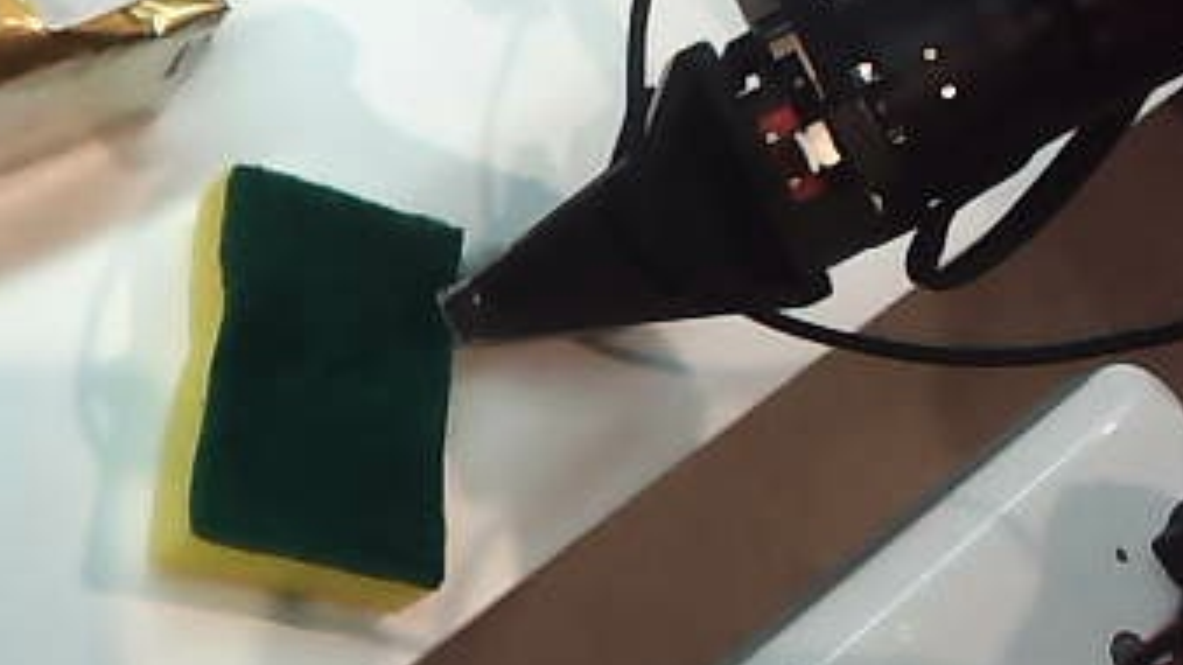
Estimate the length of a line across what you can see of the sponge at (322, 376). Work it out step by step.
Real size ~ 10.6 cm
Opposite edges: (290, 593), (349, 195)
Size in pixels = sqrt((349 - 290)**2 + (593 - 195)**2) = 402 px
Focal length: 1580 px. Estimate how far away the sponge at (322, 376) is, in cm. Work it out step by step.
Distance from the camera = focal length * real size / size in pixels = 1580 * 10.6 / 402 = 41.7 cm
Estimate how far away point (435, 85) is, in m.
0.49
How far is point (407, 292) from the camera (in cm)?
42.6
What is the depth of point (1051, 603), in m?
0.54
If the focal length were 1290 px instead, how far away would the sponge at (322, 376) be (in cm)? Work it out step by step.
Distance from the camera = focal length * real size / size in pixels = 1290 * 10.6 / 402 = 34.0 cm
